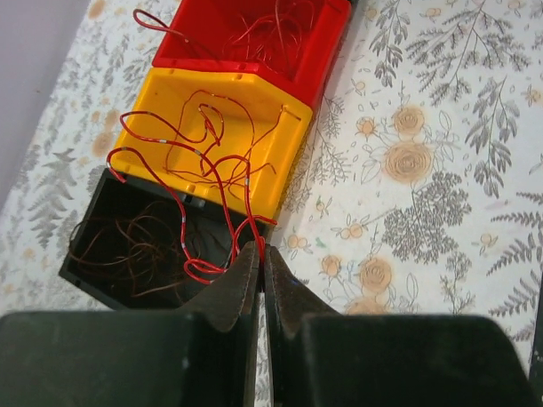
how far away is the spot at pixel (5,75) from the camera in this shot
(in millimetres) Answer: 552 millimeters
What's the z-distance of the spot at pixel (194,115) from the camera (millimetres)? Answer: 416 millimeters
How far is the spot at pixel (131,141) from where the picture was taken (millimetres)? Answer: 372 millimeters
